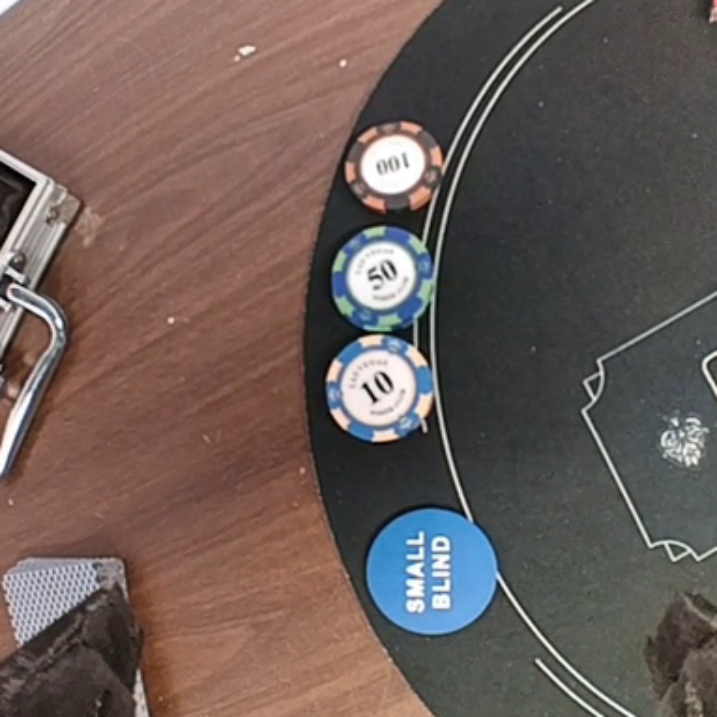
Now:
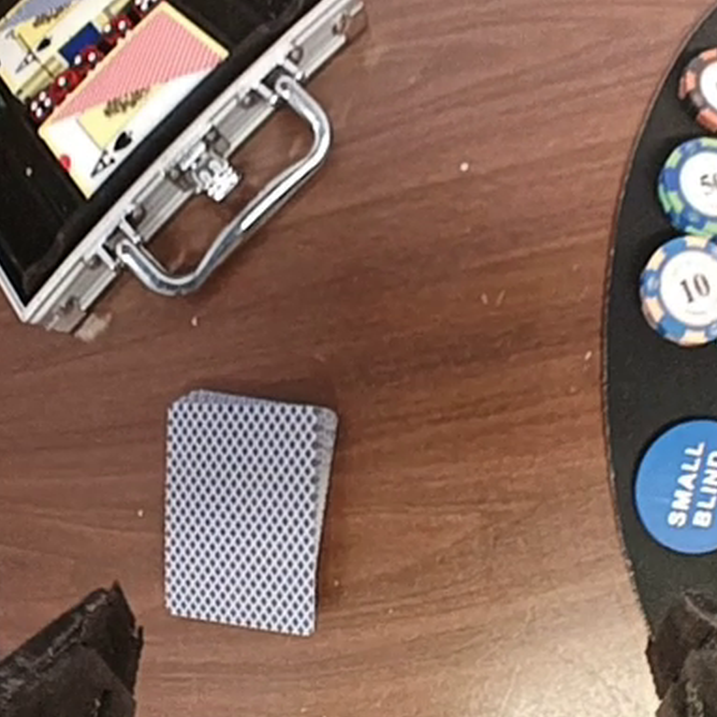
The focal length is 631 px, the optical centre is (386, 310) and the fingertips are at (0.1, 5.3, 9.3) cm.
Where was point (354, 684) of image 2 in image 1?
out of view
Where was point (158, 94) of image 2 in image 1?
out of view
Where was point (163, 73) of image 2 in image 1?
out of view
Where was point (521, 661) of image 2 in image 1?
out of view
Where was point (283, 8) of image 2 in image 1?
[2, 217]
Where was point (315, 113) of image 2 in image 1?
[45, 308]
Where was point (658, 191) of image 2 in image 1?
[333, 298]
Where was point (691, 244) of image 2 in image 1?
[367, 344]
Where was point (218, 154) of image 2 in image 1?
out of view
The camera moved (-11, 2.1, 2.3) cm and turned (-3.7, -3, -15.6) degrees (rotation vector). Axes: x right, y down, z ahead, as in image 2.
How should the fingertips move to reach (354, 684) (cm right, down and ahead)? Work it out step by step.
Same point in image 1: out of view, so can't triangulate
Estimated depth ~ 21.5 cm
Right of the camera ~ -1.2 cm
Down from the camera ~ 14.5 cm
From the fingertips = (right, down, depth) - fingertips = (-1.2, 14.5, 21.5) - (0.1, 5.3, 9.3) = (-1.3, 9.2, 12.2) cm
Between the fingers? no
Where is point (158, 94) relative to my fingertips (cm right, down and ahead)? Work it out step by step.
Same point in image 1: out of view, so can't triangulate
Estimated depth ~ 26.1 cm
Right of the camera ~ -10.3 cm
Down from the camera ~ -9.7 cm
From the fingertips = (right, down, depth) - fingertips = (-10.3, -9.7, 26.1) - (0.1, 5.3, 9.3) = (-10.4, -15.0, 16.8) cm
Between the fingers? no
